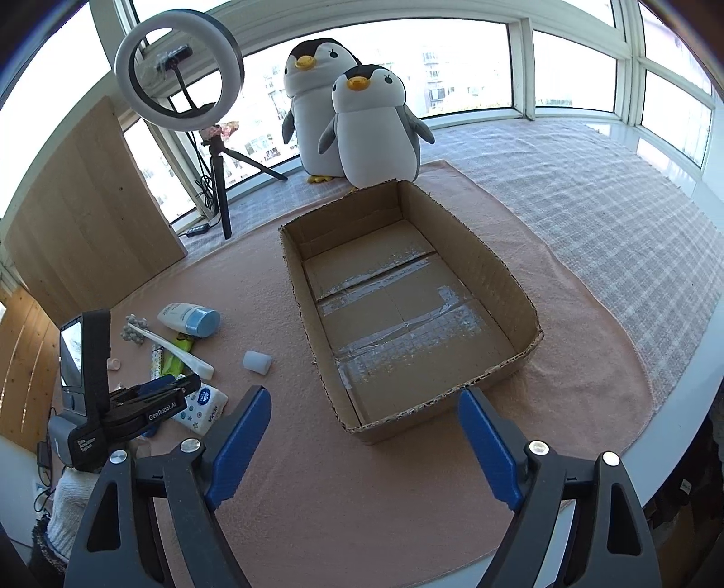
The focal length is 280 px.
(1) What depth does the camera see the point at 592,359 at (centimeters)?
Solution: 20.2 cm
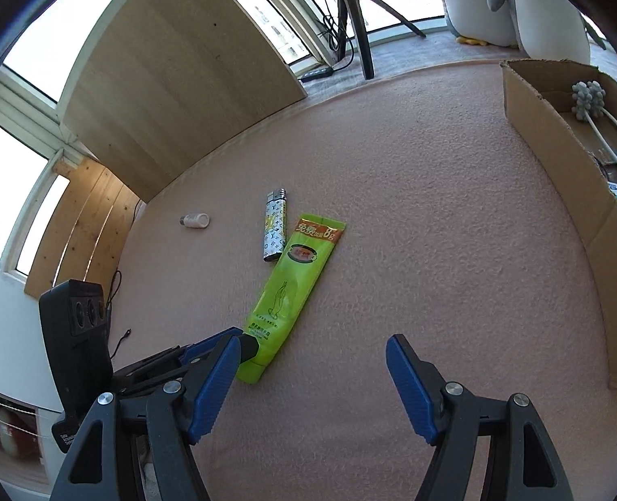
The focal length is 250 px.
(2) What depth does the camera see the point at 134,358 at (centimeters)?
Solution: 32.6 cm
